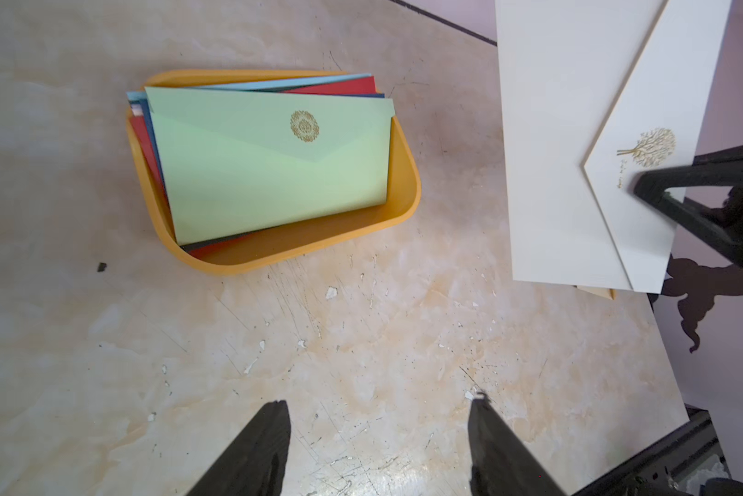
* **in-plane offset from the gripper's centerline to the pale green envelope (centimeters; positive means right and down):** [-9, -3]
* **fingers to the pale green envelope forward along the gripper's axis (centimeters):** 20
